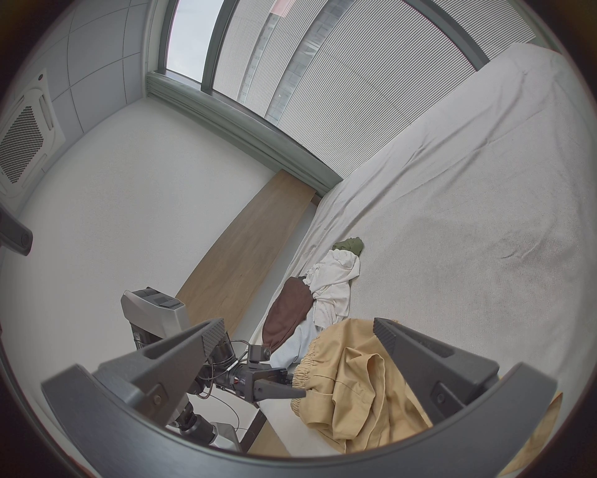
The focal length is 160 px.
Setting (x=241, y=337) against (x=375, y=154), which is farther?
(x=375, y=154)

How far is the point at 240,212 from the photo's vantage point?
110.4cm

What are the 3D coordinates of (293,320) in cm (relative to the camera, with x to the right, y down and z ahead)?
(-1.2, 26.3, 49.4)

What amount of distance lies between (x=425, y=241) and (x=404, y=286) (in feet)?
0.36

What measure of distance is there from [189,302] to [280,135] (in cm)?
135.3

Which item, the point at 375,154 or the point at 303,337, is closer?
the point at 303,337

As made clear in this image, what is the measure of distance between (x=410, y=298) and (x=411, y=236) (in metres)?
0.16

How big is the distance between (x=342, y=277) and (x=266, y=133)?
124.2 cm

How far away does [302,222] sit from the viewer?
53.32 inches

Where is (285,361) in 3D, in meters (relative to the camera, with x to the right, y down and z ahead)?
(-0.034, 0.348, 0.397)

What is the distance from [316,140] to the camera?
3.918ft

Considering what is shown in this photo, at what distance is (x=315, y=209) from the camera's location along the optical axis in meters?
1.53

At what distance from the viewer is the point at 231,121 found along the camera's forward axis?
1123 mm

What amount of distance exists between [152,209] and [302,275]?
3.551 ft

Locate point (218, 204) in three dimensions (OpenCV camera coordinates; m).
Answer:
(-0.587, -0.261, 1.104)

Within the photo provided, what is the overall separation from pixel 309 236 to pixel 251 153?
1.00m

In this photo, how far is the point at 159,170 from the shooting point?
951mm

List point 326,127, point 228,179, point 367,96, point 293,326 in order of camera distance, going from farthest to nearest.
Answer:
point 228,179
point 326,127
point 367,96
point 293,326

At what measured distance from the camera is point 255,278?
97.6 cm

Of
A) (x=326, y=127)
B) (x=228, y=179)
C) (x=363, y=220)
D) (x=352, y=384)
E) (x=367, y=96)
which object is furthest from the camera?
(x=228, y=179)

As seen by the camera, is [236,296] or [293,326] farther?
[236,296]

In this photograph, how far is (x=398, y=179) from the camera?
20.56 inches

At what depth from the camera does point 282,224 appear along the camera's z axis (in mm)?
1197
